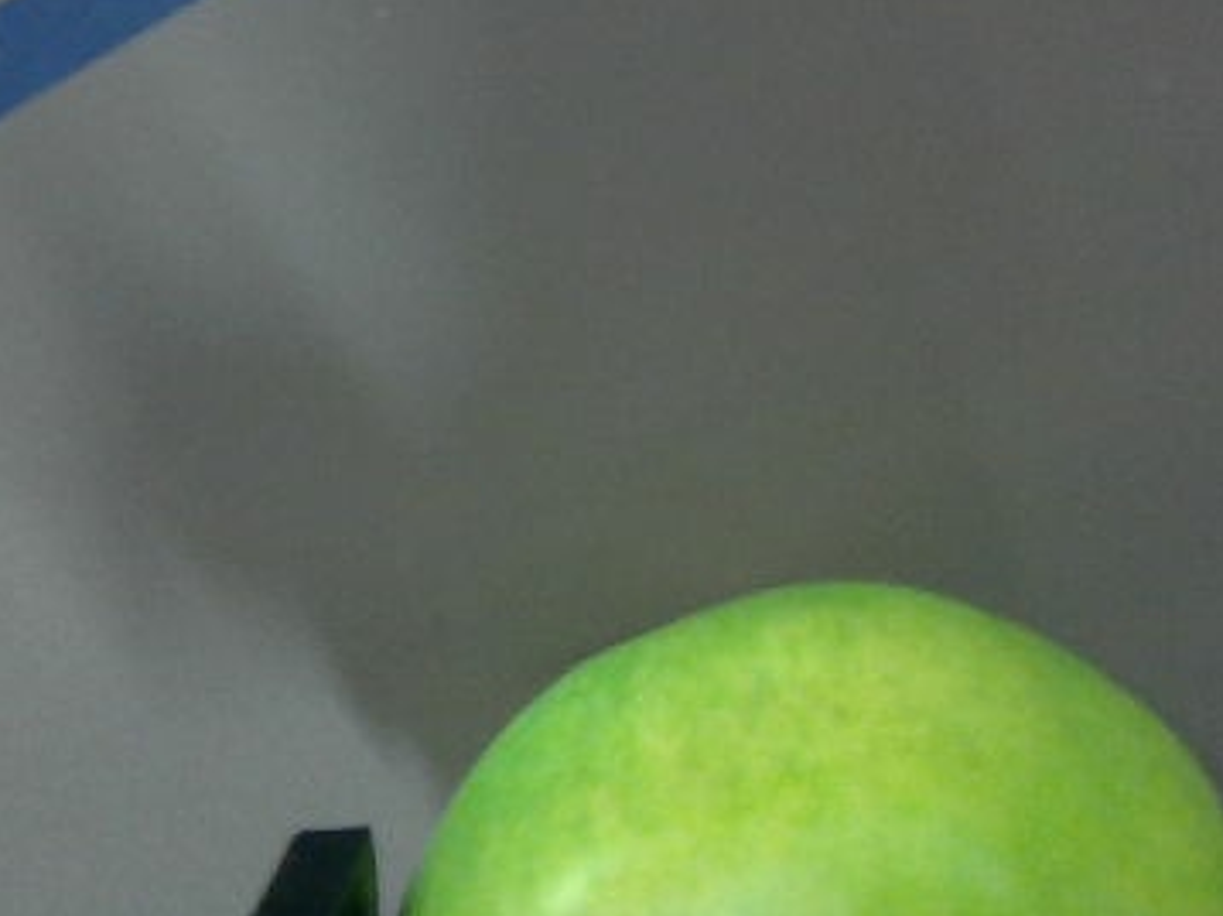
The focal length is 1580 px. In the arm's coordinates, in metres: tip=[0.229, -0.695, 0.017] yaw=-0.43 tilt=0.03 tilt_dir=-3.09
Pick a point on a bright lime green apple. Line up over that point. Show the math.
Bright lime green apple: pixel (838, 845)
Going straight down, the gripper lands at: (829, 865)
Offset right in the picture: about 0.000 m
Offset up in the picture: about 0.015 m
Picture right, in the arm's axes = (cos(yaw), sin(yaw)) = (cos(-0.43), sin(-0.43)) = (0.909, -0.417)
Picture up, in the arm's axes = (-sin(yaw), cos(yaw)) = (0.417, 0.909)
Move = offset right * picture right + offset up * picture up = 0.000 * (0.909, -0.417) + 0.015 * (0.417, 0.909) = (0.006, 0.014) m
Goal = tip + move = (0.229, -0.695) + (0.006, 0.014) = (0.235, -0.681) m
Distance to move = sqrt(0.006^2 + 0.014^2) = 0.015 m
Lined up before the move (within 0.02 m)? 0.015 < 0.02, so yes
